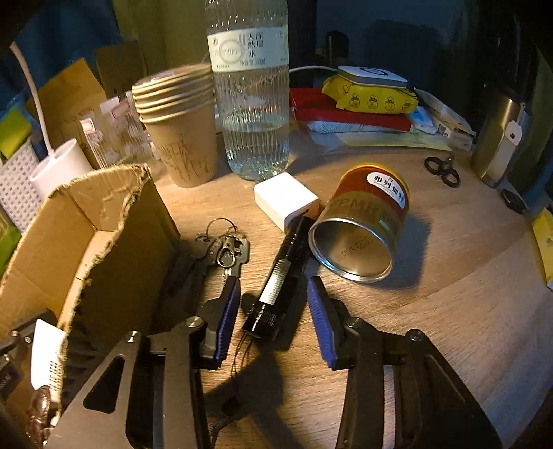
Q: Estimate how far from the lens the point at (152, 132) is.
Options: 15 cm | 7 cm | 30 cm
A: 15 cm
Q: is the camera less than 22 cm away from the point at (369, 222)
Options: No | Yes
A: Yes
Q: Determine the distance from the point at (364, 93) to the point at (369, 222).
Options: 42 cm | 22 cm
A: 22 cm
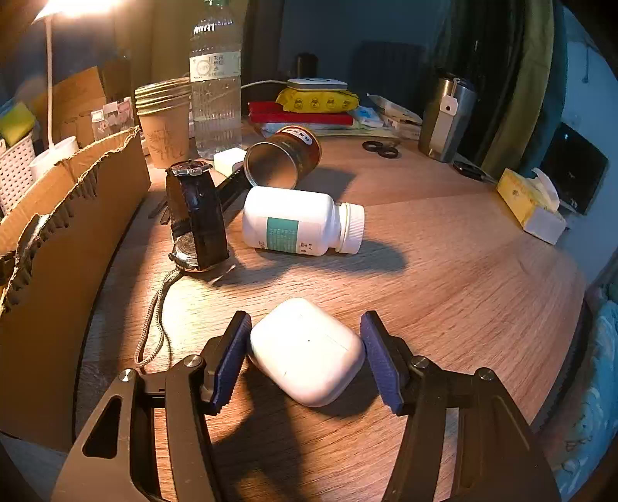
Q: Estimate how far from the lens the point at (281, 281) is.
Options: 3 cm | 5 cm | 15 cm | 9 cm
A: 15 cm
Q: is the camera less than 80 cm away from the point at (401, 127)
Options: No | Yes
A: Yes
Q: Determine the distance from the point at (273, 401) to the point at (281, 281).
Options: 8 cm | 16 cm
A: 8 cm
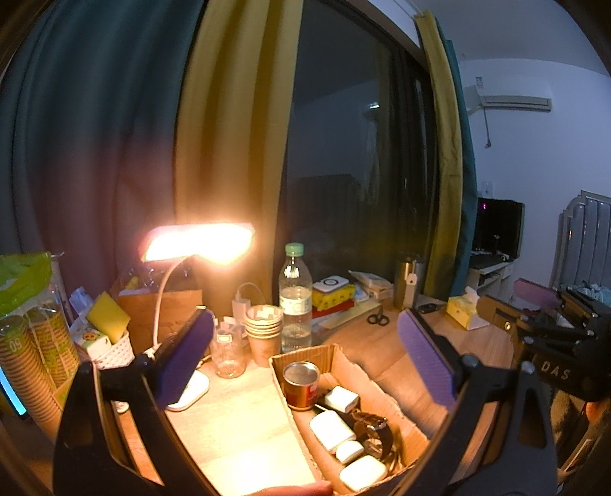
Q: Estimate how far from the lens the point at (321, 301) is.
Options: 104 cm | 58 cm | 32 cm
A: 58 cm
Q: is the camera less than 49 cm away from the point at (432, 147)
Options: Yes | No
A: No
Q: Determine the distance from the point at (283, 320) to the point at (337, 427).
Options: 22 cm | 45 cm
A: 22 cm
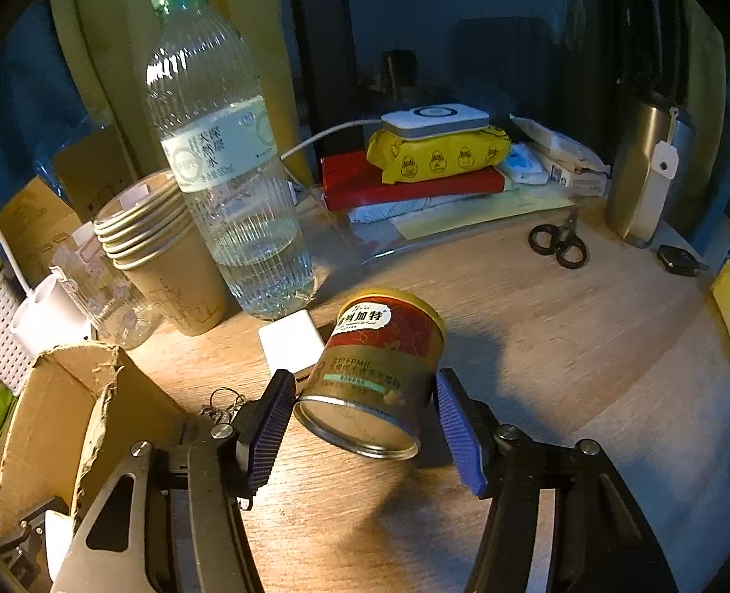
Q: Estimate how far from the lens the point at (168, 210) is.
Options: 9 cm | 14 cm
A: 14 cm
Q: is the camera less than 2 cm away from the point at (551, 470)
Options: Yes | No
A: No
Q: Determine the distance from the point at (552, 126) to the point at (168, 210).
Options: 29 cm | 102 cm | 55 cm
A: 55 cm
